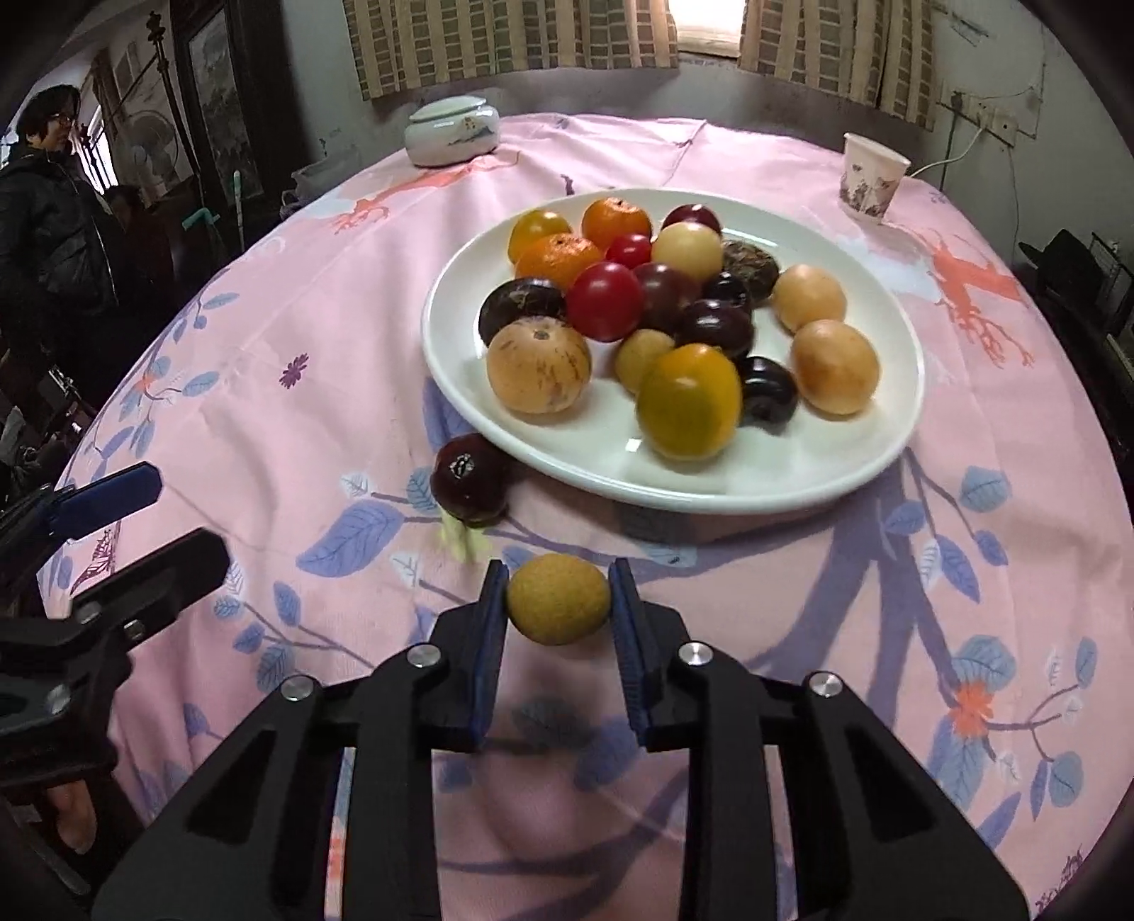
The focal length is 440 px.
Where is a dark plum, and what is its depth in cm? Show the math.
Position in the image: (470, 477)
Edges: (434, 467), (506, 489)
Apparent size = √((506 − 434)² + (489 − 467)²) = 75 px
Physical size ≈ 2.8 cm
Depth = focal length × physical size ÷ apparent size = 440 × 2.8 ÷ 75 = 16.4 cm
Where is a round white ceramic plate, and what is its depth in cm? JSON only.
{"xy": [592, 445], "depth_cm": 17.2}
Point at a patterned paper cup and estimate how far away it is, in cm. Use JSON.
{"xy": [872, 174], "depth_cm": 26.1}
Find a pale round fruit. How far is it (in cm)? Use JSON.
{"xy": [836, 369], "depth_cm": 15.3}
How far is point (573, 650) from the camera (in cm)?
13.3
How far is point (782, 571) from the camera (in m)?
0.14
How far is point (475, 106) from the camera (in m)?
0.43
